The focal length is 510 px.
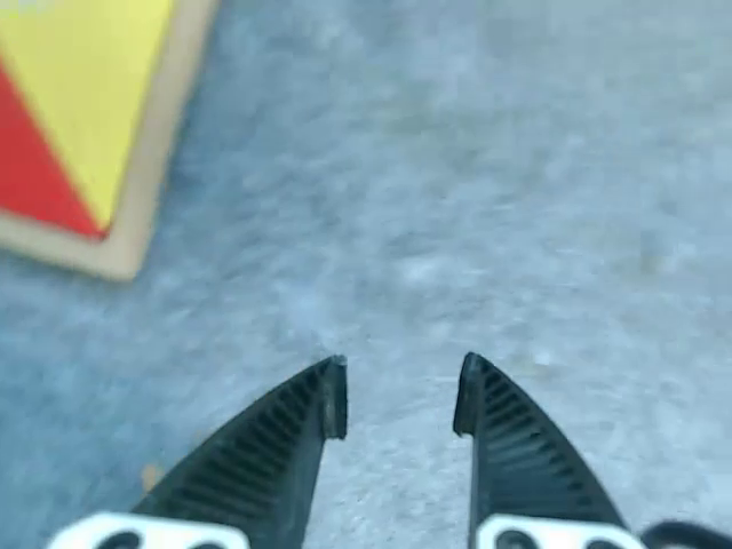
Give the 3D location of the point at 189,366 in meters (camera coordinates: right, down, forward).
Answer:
(-0.067, 0.032, 0.182)

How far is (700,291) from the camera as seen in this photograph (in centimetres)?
19.9

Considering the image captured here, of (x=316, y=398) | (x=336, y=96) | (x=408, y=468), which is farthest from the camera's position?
(x=408, y=468)

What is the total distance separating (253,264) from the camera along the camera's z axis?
0.180m

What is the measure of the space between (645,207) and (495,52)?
79 mm

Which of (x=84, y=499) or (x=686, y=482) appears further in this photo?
(x=686, y=482)

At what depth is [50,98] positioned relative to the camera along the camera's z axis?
6.18 inches

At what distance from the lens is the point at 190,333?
0.592ft

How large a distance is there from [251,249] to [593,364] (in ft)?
0.443

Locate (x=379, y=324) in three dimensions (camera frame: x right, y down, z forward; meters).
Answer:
(0.000, 0.018, 0.188)

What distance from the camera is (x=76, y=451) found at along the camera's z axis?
180 millimetres

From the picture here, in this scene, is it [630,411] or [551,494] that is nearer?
[551,494]

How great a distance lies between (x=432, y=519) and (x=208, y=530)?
0.475 feet

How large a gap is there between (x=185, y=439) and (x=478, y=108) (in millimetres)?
156

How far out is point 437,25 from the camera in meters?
0.175

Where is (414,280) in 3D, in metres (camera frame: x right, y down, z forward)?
(0.013, 0.002, 0.188)

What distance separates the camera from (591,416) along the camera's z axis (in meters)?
0.201

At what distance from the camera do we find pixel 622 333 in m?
0.198

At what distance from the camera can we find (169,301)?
17.9 cm

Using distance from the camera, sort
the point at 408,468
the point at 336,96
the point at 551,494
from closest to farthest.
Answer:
the point at 551,494, the point at 336,96, the point at 408,468

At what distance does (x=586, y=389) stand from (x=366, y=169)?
0.389ft

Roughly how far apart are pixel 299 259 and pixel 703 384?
16.5cm

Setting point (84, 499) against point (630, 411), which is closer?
point (84, 499)
